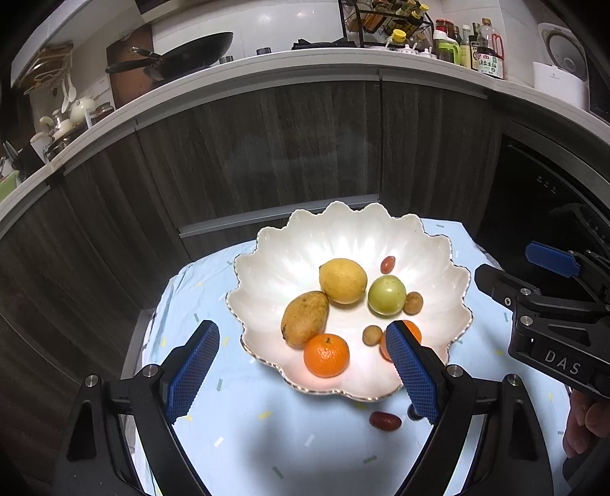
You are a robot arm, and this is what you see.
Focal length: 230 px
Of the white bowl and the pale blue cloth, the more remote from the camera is the white bowl.
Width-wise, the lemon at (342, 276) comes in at 0.057 m.
